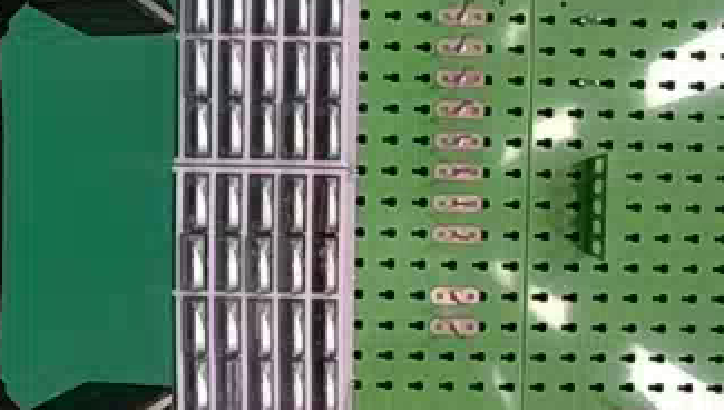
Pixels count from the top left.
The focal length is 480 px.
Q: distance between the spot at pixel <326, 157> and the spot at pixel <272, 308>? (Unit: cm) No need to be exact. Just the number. 21
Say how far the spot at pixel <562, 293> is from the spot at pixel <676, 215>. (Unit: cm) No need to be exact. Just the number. 23
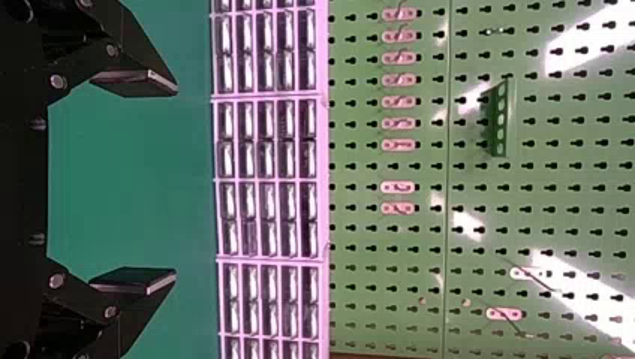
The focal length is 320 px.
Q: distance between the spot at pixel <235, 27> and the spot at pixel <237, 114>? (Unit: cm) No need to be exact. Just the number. 17
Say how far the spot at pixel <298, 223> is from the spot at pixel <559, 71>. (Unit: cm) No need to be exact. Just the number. 66
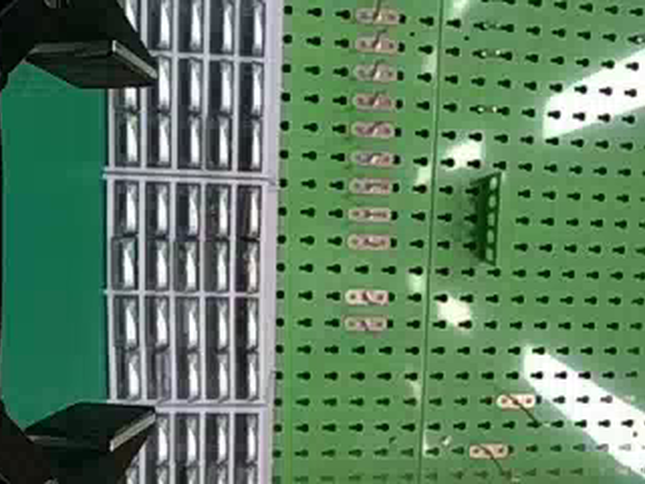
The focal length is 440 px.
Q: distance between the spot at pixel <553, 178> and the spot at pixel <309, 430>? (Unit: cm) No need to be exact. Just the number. 66
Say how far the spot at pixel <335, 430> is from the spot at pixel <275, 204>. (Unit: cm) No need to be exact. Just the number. 43
